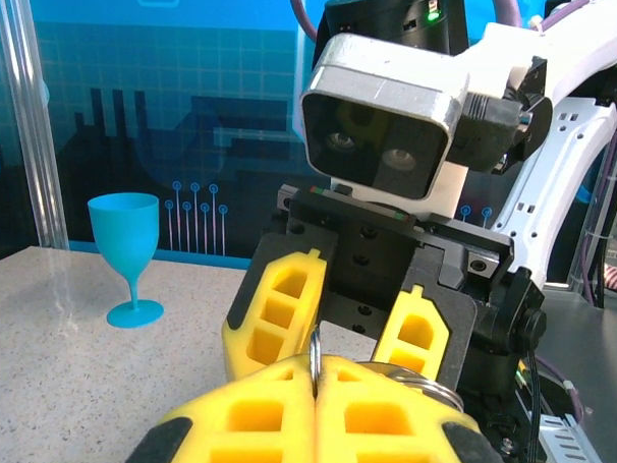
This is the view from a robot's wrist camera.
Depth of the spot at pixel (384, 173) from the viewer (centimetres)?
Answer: 12.7 centimetres
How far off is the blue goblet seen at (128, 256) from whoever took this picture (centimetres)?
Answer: 50.1 centimetres
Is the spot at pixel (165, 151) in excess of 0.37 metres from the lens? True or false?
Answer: True
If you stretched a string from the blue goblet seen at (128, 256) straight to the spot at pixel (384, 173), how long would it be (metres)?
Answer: 0.454 metres
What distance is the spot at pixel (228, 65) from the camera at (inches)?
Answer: 26.8 inches
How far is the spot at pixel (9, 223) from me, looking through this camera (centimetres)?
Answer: 73.3 centimetres
